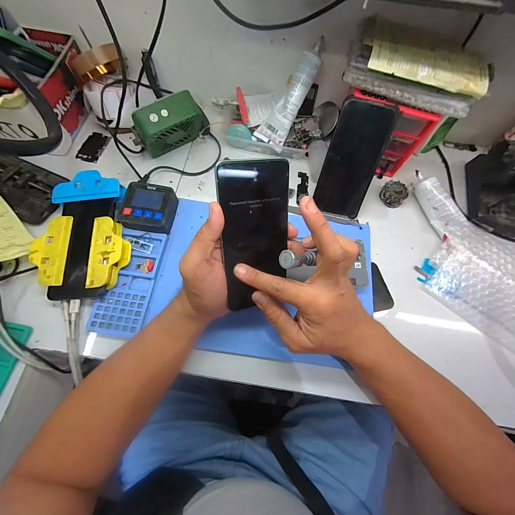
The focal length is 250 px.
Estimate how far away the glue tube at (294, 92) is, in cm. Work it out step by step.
Endpoints: (321, 37), (258, 139)
True size ≈ 19.6 cm
Size in the image = √((321 − 258)² + (139 − 37)²) = 120 px
Distance = focal length × true size / size in the image = 250 × 19.6 / 120 = 40.8 cm
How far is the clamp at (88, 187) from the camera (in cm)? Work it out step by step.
Endpoints: (51, 193), (125, 189)
True size ≈ 11.3 cm
Size in the image = √((125 − 51)² + (193 − 189)²) = 74 px
Distance = focal length × true size / size in the image = 250 × 11.3 / 74 = 38.2 cm
